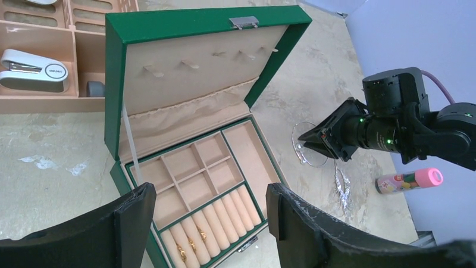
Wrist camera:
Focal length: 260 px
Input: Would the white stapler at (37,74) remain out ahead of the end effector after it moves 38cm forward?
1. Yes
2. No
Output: 2. No
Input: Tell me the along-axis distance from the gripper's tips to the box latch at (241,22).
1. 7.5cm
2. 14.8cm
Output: 2. 14.8cm
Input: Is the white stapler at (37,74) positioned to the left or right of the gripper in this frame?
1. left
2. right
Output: 1. left
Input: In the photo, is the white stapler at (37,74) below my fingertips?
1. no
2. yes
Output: 1. no
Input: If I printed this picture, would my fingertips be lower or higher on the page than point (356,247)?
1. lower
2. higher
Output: 2. higher
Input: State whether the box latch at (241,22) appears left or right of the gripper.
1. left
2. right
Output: 2. right
